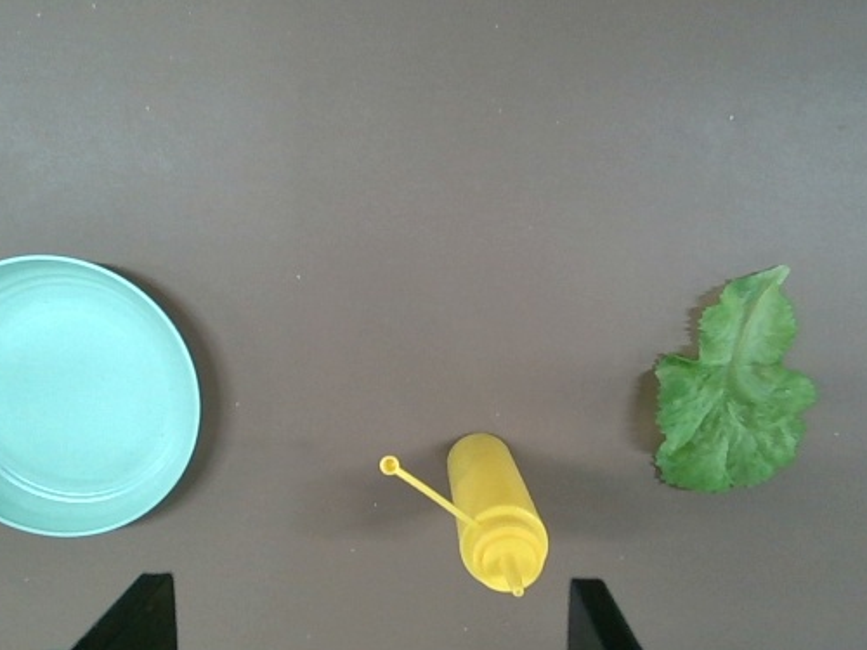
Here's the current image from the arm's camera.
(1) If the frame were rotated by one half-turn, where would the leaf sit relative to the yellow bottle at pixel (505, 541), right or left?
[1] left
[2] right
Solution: 1
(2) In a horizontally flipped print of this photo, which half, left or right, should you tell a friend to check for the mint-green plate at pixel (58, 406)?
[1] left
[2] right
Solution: 2
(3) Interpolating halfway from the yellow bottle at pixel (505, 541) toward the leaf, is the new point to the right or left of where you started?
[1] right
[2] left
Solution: 1
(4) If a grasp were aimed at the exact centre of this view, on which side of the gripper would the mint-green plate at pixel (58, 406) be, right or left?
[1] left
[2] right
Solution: 1
